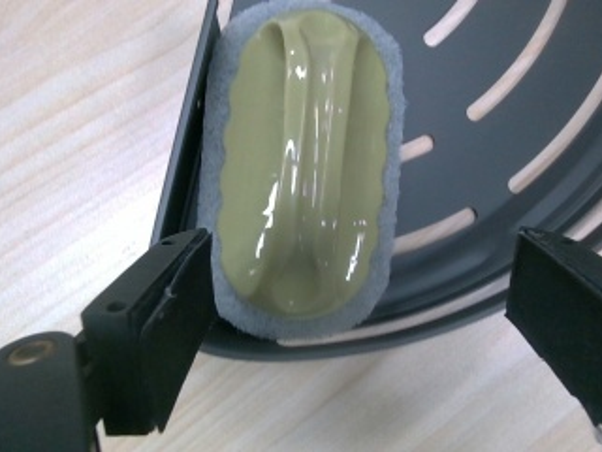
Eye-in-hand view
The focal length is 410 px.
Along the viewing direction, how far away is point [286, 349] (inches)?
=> Approximately 6.2 inches.
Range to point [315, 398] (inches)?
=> Approximately 7.5 inches.
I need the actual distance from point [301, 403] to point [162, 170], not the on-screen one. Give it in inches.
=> Approximately 4.9 inches.
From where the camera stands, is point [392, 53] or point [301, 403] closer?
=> Point [392, 53].
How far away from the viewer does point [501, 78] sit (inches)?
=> Approximately 7.5 inches.
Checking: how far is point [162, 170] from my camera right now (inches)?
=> Approximately 7.2 inches.
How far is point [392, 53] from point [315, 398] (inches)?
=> Approximately 6.1 inches.
